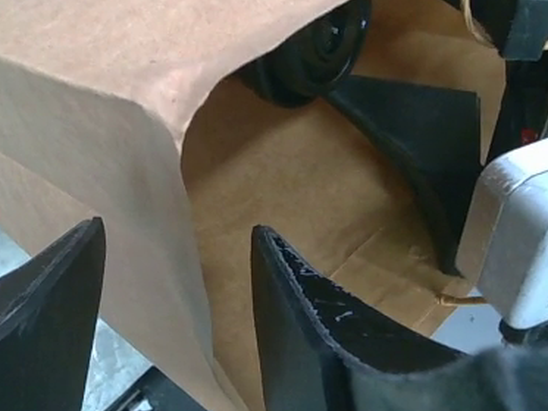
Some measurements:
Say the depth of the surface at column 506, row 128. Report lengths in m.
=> I'd estimate 0.214 meters.
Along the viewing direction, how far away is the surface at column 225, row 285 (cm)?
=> Its depth is about 25.2 centimeters.
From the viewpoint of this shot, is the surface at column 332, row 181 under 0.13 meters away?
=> No.
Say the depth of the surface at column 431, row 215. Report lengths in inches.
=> Close to 9.9 inches.
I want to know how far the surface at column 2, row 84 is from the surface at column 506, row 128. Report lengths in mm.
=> I get 169 millimeters.
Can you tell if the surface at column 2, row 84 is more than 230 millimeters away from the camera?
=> No.
